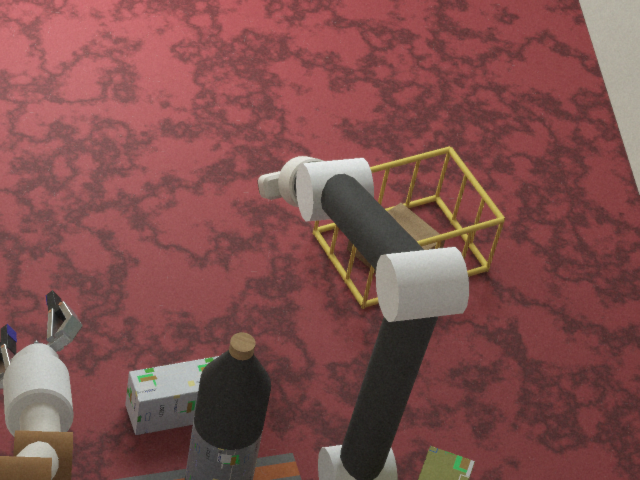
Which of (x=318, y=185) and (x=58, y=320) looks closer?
(x=58, y=320)

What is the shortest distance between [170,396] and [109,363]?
0.505 ft

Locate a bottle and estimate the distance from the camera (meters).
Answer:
(229,415), 2.158 meters

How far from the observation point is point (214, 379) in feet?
7.062

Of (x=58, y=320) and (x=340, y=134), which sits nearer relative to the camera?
(x=58, y=320)

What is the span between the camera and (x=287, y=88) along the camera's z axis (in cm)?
292.0

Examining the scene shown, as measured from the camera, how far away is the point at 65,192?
268.5cm

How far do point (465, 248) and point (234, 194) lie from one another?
14.63 inches

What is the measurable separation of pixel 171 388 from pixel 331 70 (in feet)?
2.620

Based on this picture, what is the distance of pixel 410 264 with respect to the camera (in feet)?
6.326

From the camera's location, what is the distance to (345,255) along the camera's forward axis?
2680mm

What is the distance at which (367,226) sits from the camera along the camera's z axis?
2085 millimetres

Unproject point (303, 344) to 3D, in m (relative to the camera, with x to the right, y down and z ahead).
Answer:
(-0.024, 0.149, 2.548)

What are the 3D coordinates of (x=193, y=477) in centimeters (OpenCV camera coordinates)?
(-16.2, 30.4, 227.9)

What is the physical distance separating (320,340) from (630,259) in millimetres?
535

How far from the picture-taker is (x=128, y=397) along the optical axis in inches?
94.55

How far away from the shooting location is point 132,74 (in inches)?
113.70

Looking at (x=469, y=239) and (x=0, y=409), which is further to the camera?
(x=469, y=239)
